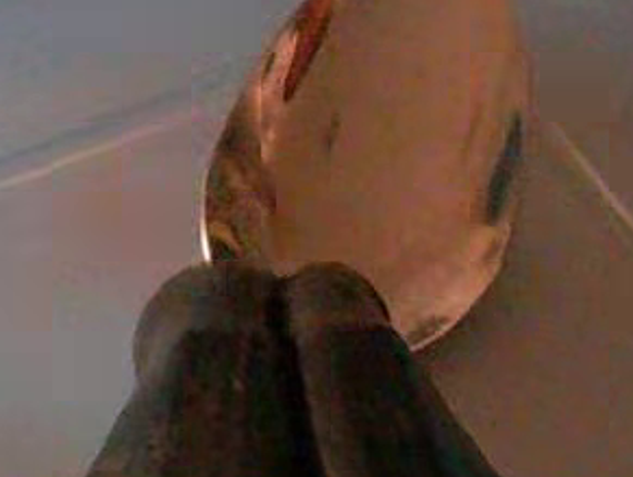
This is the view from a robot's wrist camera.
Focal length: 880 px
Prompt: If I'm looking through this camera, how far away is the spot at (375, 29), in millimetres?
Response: Around 122 millimetres.

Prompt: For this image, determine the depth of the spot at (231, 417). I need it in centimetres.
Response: About 6.7 centimetres from the camera.

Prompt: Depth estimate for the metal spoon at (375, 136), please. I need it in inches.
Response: 4.7 inches, roughly.

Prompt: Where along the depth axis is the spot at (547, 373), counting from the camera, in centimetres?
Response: The camera is 11.5 centimetres from the spot at (547, 373).

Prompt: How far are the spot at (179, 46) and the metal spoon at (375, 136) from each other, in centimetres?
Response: Approximately 4.6 centimetres.

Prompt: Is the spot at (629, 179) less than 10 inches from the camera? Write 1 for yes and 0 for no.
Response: 1

